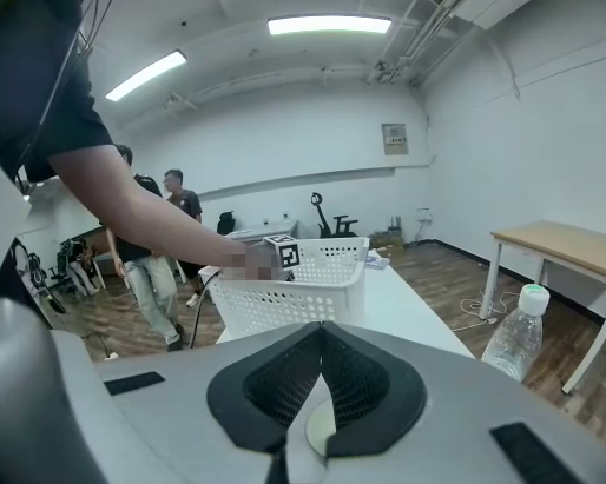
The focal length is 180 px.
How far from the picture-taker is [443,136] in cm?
201.6

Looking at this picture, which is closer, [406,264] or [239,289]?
[239,289]

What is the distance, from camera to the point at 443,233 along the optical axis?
251.9cm

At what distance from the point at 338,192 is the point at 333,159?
21.61 inches

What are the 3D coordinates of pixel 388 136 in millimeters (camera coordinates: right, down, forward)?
(1397, -1780, 2498)

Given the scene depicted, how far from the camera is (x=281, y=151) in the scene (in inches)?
106.03

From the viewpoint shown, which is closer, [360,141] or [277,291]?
[277,291]

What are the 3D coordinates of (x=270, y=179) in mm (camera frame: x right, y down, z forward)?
(-540, -1016, 2821)

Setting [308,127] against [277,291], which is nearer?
[277,291]

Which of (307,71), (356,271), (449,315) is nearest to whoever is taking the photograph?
(356,271)

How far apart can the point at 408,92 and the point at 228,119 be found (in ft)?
10.461

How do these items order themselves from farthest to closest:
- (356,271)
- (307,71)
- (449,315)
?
(307,71), (449,315), (356,271)

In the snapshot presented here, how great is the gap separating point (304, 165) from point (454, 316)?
9.066 feet

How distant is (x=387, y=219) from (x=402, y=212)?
31.2 centimetres

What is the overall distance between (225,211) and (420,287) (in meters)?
3.171

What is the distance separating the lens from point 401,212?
282.2 centimetres

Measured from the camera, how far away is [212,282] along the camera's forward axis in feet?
1.206

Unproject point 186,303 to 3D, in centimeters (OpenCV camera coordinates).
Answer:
(-155.2, 81.3, 213.6)

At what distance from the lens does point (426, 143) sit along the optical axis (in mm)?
2447

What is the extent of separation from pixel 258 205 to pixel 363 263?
291.5cm

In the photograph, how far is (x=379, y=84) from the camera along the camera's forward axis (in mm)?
2272

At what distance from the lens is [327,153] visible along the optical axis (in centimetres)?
266.0

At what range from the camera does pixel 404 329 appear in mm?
378
